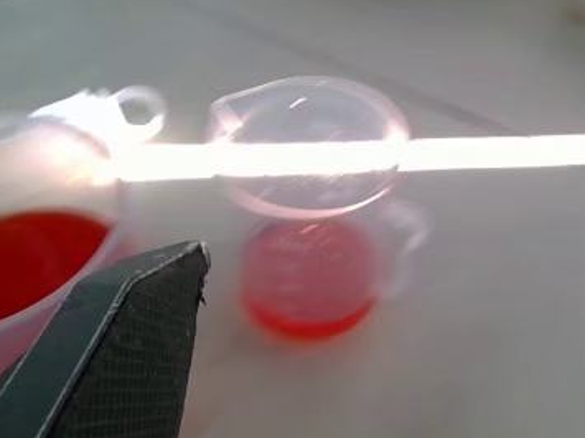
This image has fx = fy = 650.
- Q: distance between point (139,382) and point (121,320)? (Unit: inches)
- 0.3 in.
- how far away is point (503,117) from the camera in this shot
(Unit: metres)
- 0.387 m.
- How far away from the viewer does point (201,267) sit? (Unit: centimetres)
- 10.2 cm.
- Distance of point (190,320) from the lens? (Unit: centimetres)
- 9.6 cm.
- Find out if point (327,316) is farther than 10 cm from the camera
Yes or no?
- Yes.
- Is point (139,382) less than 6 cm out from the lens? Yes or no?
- No.
